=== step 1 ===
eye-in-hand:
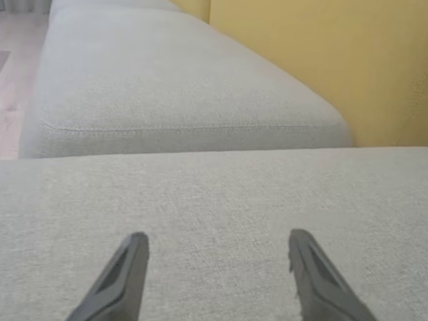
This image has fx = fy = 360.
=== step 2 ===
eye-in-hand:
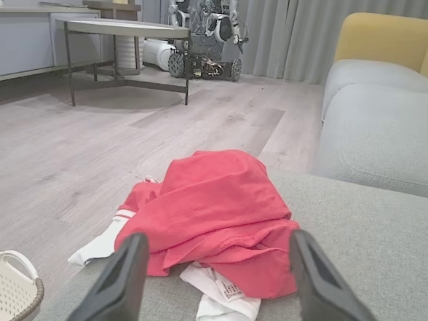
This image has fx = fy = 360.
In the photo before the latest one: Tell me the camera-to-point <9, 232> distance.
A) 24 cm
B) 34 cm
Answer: A
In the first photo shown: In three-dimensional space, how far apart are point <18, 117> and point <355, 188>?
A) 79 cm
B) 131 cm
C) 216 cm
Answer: B
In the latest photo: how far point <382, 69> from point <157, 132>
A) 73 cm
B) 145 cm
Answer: B
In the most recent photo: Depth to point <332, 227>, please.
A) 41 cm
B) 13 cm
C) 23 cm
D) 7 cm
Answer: A
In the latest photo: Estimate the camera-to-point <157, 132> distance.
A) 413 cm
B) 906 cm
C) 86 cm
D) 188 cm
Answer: D
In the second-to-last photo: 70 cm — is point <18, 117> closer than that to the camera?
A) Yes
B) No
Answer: B
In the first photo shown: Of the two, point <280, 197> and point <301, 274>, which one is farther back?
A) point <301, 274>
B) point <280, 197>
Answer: B
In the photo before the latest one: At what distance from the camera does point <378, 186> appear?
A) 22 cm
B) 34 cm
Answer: B
